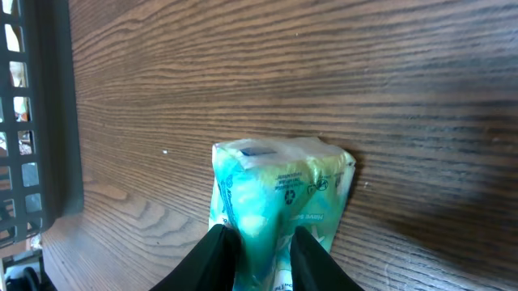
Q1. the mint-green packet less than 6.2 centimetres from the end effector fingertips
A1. yes

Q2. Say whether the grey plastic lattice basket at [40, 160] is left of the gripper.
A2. yes

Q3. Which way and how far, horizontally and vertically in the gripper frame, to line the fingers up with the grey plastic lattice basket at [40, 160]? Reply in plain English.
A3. It's 24.4 centimetres left and 7.0 centimetres down in the gripper's frame.

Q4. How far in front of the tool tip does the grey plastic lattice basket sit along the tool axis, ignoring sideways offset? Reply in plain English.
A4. About 18.2 centimetres, forward only.

